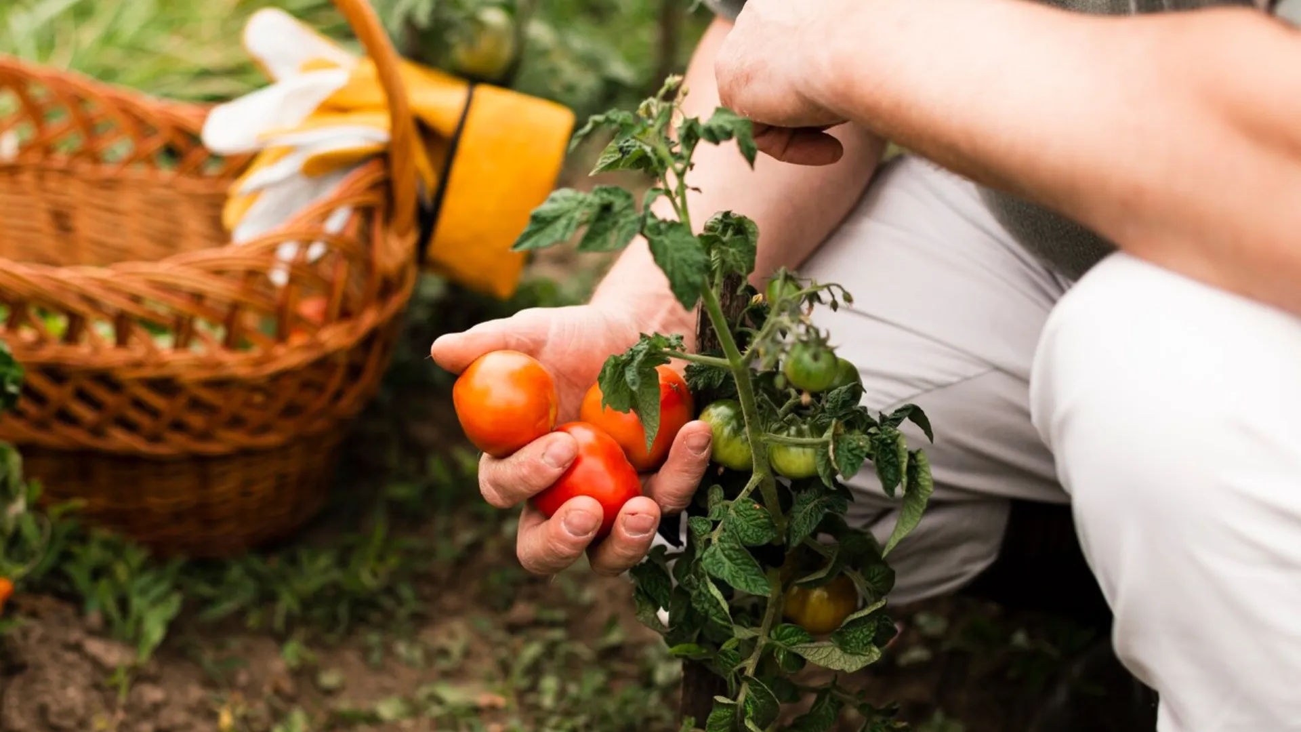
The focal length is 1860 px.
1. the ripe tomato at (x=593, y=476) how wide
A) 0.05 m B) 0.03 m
A) 0.05 m
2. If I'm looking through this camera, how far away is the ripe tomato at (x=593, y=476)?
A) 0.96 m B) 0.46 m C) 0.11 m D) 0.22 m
A) 0.96 m
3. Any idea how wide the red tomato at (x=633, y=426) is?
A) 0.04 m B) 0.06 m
B) 0.06 m
